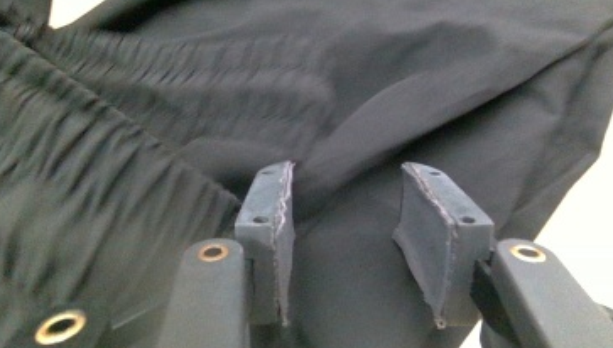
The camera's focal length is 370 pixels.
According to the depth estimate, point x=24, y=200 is 136 mm from the camera.
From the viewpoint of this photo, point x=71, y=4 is 253 mm away.
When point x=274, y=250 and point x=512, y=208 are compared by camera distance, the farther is point x=512, y=208.
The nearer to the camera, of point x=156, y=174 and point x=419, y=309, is point x=419, y=309.
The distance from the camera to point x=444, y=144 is 160 mm.
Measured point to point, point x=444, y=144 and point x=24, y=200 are 168 mm apart.
